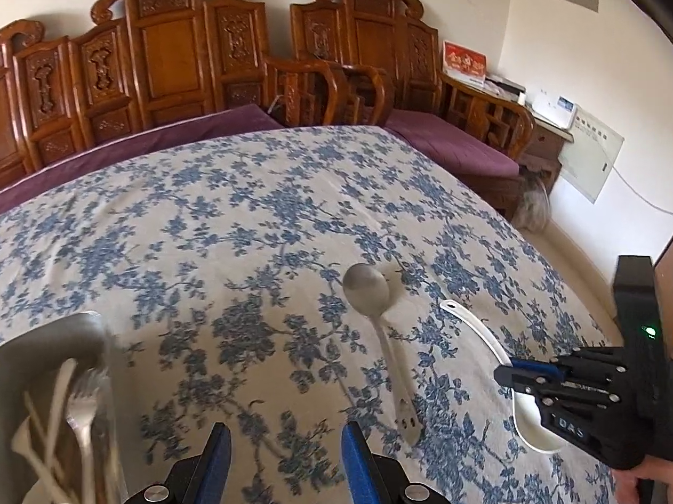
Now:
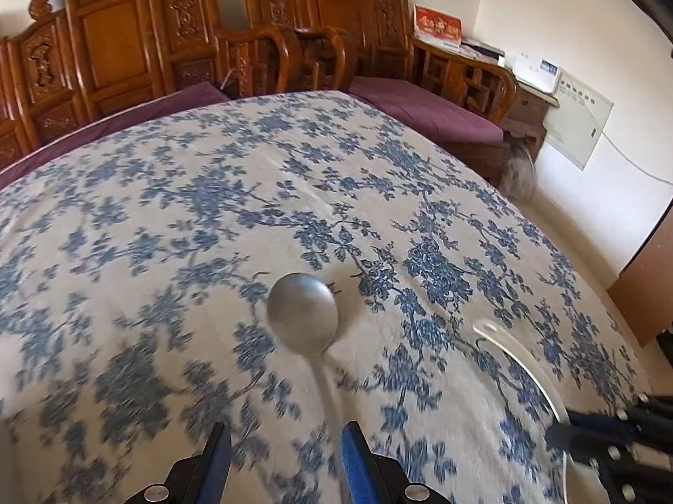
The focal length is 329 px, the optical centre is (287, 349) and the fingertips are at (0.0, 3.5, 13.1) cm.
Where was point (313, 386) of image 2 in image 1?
[374, 334]
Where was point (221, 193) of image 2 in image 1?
[296, 205]
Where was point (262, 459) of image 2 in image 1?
[342, 377]
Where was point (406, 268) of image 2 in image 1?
[432, 269]
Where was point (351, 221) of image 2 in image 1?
[394, 234]
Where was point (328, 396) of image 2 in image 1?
[384, 342]
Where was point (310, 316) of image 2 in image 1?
[372, 290]
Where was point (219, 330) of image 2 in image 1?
[308, 296]
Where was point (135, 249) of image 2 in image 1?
[235, 237]
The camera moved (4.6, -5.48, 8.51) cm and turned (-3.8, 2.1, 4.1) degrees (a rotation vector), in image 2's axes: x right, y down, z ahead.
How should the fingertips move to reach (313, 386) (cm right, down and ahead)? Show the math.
Same point in image 1: (374, 334)
Lens distortion: small
Corrected for the turn = (374, 334) rotated by (3.8, -2.1, -4.1) degrees = (360, 307)
Disparity in y = 307 - 386 = -79 px
Pixels from centre = 307 - 349 = -42 px
Depth = (focal length × move down - pixels from centre × move ahead) / disparity = (329 × (-5.48) - (-42) × 8.51) / (-79) = (-1802.92 - (-357.42)) / (-79) = -1445.5 / (-79) = 18.3 cm
Right of the camera = (x - centre x) × depth / focal length = (313 - 287) × 18.3 / 329 = 1.4 cm
Down from the camera = (y - centre y) × depth / focal length = (386 - 349) × 18.3 / 329 = 2.1 cm
Offset = (right, down, depth) - fingertips = (1.4, 2.1, 18.3) - (0.0, 3.5, 13.1) = (1.4, -1.4, 5.2) cm
Between the fingers? no
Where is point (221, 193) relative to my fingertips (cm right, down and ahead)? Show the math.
Same point in image 1: (296, 205)
Lens distortion: too large to triangulate
Estimated depth ≈ 27.7 cm
Right of the camera ≈ -6.2 cm
Down from the camera ≈ -14.6 cm
Offset = (right, down, depth) - fingertips = (-6.2, -14.6, 27.7) - (0.0, 3.5, 13.1) = (-6.2, -18.1, 14.6) cm
Between the fingers? no
